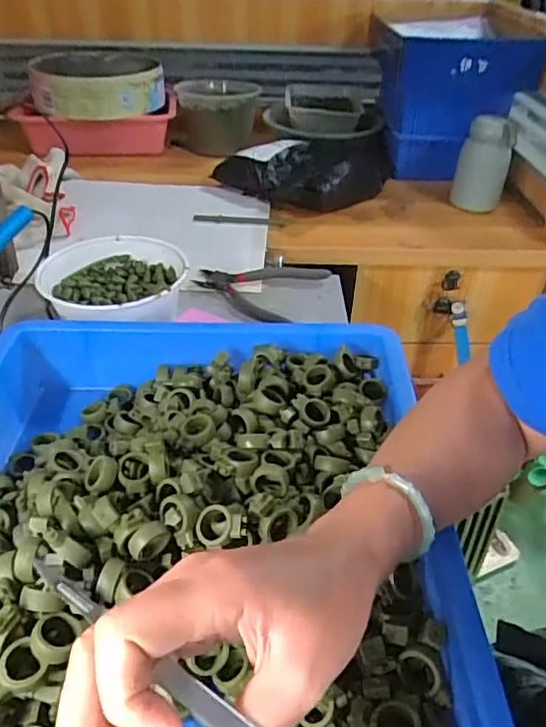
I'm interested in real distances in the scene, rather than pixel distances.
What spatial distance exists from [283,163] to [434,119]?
264 mm

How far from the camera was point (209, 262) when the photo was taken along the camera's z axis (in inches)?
37.95

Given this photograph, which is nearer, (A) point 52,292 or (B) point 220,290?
(A) point 52,292

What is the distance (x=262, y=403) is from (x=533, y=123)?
0.685 metres

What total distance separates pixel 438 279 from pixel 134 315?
0.509 m

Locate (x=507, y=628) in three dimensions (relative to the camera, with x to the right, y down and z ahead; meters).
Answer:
(0.203, 0.230, 0.493)

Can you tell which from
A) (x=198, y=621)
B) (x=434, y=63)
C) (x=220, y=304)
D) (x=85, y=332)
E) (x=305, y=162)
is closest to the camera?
(x=198, y=621)

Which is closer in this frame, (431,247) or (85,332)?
(85,332)

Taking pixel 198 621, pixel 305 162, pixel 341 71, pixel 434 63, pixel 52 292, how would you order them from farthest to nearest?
pixel 341 71
pixel 305 162
pixel 434 63
pixel 52 292
pixel 198 621

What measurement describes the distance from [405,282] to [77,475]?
62.0 cm

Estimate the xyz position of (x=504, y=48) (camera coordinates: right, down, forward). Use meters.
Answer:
(0.358, -0.488, 0.878)

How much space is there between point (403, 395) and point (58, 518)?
289 mm

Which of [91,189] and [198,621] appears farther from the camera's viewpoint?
[91,189]

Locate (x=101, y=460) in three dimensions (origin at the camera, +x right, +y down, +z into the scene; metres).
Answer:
(-0.123, 0.070, 0.407)

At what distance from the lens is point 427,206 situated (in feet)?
3.261

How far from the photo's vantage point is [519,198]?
960mm

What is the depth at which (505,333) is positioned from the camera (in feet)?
1.253

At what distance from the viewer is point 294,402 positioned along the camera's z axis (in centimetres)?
48.2

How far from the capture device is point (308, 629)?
0.737 ft

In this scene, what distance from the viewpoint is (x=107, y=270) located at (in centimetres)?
72.6

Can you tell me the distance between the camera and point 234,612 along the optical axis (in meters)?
0.214

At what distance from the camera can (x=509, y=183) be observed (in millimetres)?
939

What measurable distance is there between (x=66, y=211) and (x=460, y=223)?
63.1 cm
